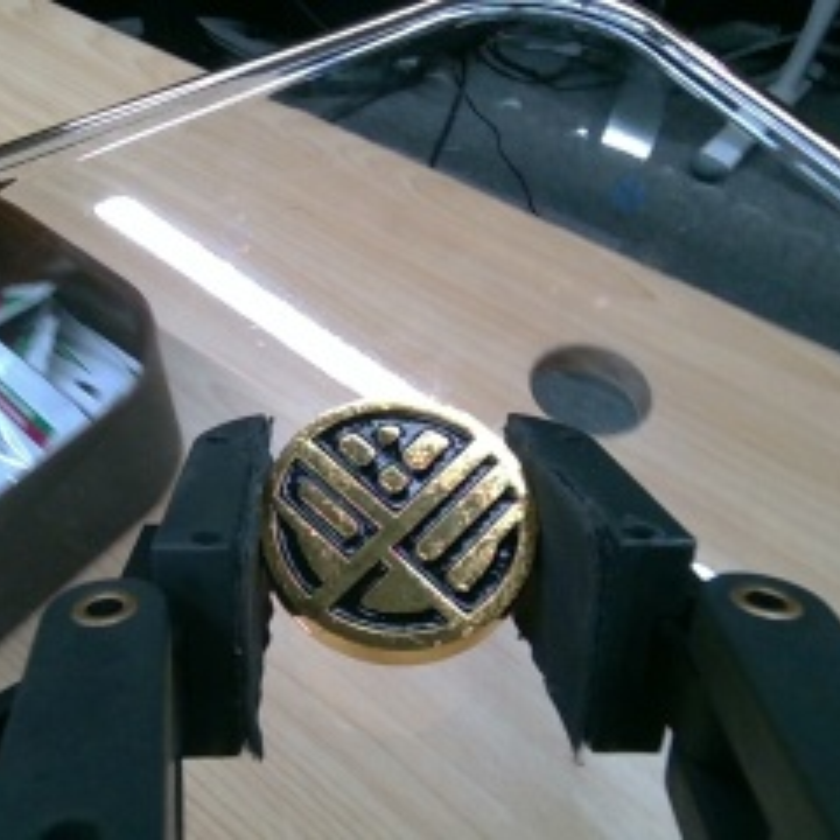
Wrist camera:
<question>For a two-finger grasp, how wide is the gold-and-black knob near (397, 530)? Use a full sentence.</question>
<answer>Side to side, the width of the gold-and-black knob near (397, 530) is about 0.028 m.</answer>
